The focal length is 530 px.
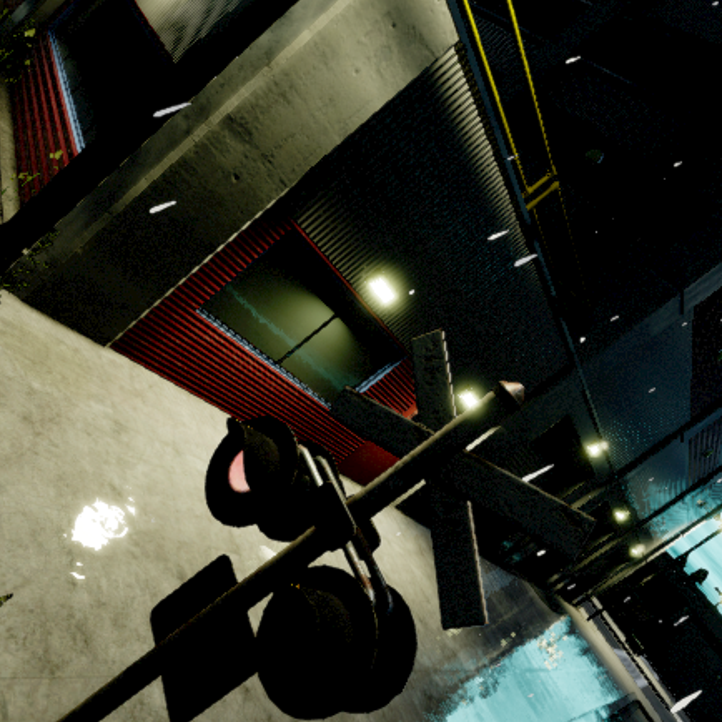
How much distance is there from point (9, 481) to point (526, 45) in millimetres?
18062

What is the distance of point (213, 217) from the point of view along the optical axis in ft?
18.7

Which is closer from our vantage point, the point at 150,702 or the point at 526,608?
the point at 150,702

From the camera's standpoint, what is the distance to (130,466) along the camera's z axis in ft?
16.4

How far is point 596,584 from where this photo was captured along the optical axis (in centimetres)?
2800

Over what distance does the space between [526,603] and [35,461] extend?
16903 millimetres

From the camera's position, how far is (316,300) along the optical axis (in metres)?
7.33

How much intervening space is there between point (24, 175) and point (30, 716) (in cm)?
691

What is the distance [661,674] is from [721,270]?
73.5 m

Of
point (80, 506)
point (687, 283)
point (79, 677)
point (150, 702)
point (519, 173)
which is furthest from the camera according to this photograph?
point (687, 283)

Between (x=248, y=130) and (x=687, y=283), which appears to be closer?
(x=248, y=130)

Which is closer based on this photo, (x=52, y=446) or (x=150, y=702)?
(x=150, y=702)

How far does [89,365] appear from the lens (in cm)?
564

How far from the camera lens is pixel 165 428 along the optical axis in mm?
5967

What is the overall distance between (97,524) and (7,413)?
1080 millimetres

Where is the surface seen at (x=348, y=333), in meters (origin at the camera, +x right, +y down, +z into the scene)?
(-0.15, -0.35, 7.95)

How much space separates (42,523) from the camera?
375 cm

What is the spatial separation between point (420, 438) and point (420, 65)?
483 centimetres

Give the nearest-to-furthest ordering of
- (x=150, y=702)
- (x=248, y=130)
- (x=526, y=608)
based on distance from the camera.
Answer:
(x=150, y=702) < (x=248, y=130) < (x=526, y=608)

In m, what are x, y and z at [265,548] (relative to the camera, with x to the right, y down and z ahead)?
(-1.05, 2.12, 5.86)

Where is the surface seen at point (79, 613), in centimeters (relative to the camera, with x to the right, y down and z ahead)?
(-181, 165, 345)

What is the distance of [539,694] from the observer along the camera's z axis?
10.8 metres

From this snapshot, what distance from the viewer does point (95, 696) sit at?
1954mm
